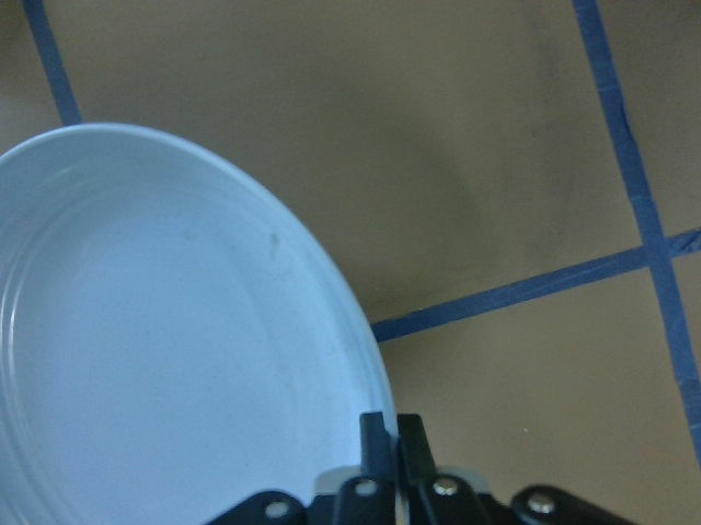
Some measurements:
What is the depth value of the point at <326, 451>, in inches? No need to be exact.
8 in.
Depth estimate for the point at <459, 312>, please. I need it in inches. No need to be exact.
9 in.
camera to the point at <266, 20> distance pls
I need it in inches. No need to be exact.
9 in.
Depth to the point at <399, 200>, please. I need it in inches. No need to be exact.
9 in.
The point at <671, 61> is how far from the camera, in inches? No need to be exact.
9 in.
